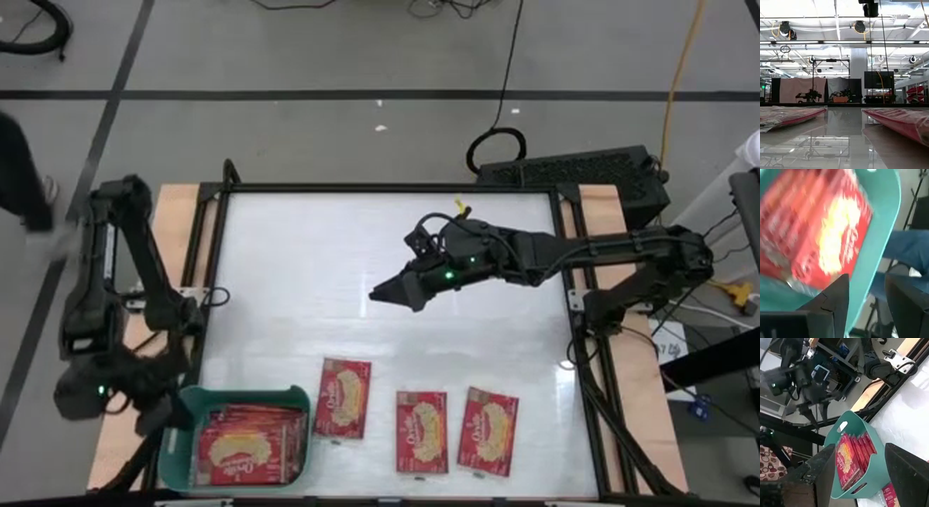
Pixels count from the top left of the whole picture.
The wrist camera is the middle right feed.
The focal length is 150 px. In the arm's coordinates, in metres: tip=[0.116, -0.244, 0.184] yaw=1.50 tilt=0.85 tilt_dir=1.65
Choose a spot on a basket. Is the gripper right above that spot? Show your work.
Basket: pixel (882, 211)
Spot straight below the gripper: (801, 260)
Offset right in the picture ≈ 0.156 m
Offset up in the picture ≈ 0.056 m
Picture right, in the arm's axes = (cos(yaw), sin(yaw)) = (cos(1.50), sin(1.50)) = (0.071, 0.997)
Picture up, in the arm's axes = (-sin(yaw), cos(yaw)) = (-0.997, 0.071)
Move = offset right × picture right + offset up × picture up = 0.156 × (0.071, 0.997) + 0.056 × (-0.997, 0.071) = (-0.045, 0.160) m
Target = tip + move = (0.116, -0.244) + (-0.045, 0.160) = (0.071, -0.084) m
Distance to move = √((-0.045)² + 0.160²) = 0.166 m
Lined up (within 0.02 m)? 0.166 ≥ 0.02, so no
